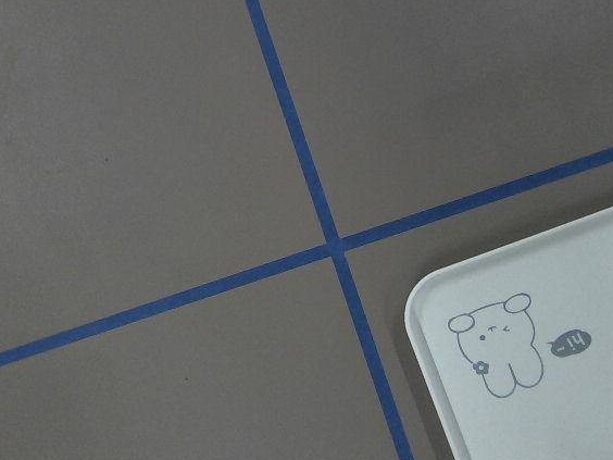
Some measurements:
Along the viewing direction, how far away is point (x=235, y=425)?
36.4 centimetres
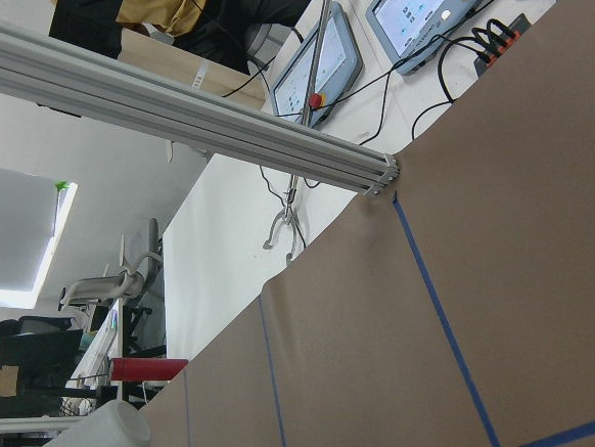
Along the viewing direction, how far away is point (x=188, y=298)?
154.3 centimetres
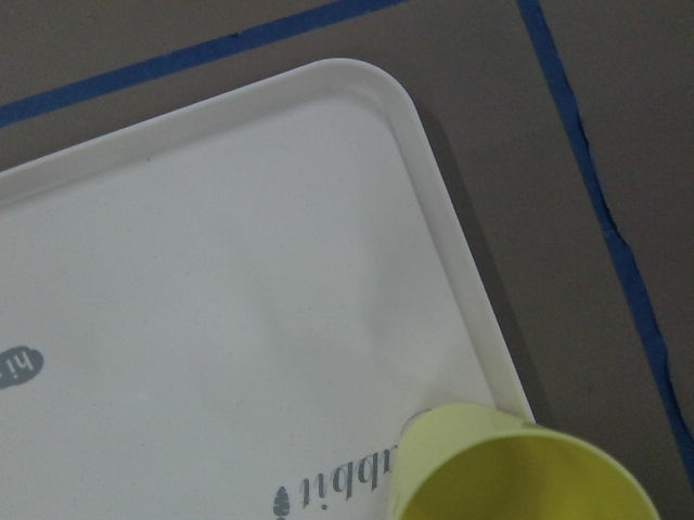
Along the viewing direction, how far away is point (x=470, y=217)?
22.7 centimetres
